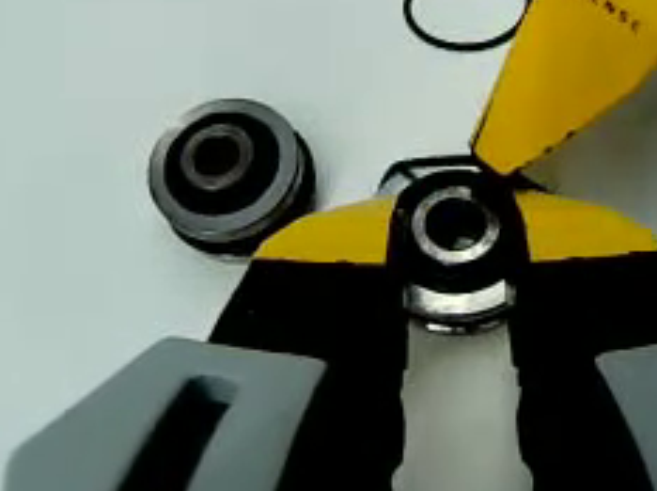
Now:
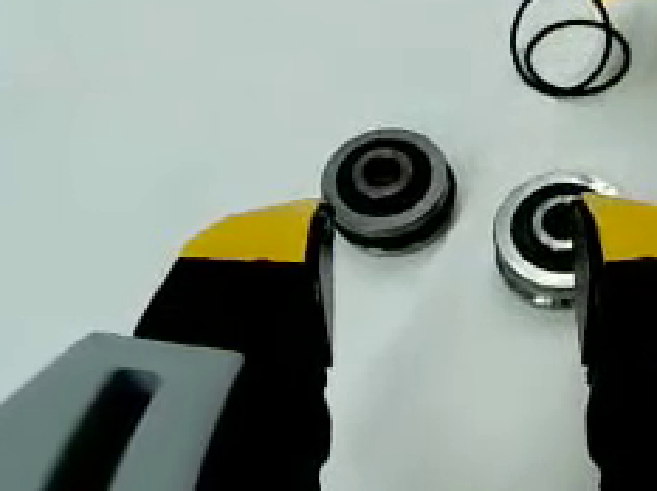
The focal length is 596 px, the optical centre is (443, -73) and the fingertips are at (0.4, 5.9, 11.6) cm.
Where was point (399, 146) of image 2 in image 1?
[239, 122]
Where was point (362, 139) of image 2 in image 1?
[196, 114]
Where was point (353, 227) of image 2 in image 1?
[189, 229]
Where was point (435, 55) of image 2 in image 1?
[308, 17]
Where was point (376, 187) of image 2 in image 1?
[210, 176]
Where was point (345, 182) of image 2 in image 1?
[174, 170]
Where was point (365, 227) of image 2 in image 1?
[202, 230]
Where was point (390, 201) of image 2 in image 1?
[228, 194]
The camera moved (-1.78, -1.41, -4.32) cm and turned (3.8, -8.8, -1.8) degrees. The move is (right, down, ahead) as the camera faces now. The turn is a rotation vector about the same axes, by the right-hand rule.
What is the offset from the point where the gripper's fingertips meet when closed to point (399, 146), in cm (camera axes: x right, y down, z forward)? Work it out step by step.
In image 1: (239, 122)
Lens distortion: too large to triangulate
Depth ≈ 19.1 cm
Right of the camera ≈ -1.5 cm
Down from the camera ≈ 7.4 cm
Offset = (right, down, depth) − fingertips = (-1.5, 7.4, 19.1) − (0.4, 5.9, 11.6) = (-1.9, 1.5, 7.5) cm
Between the fingers? no
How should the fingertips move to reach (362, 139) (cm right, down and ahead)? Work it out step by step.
In image 1: (196, 114)
Lens distortion: too large to triangulate
Depth ≈ 19.3 cm
Right of the camera ≈ -2.8 cm
Down from the camera ≈ 7.2 cm
Offset = (right, down, depth) − fingertips = (-2.8, 7.2, 19.3) − (0.4, 5.9, 11.6) = (-3.2, 1.3, 7.7) cm
Between the fingers? no
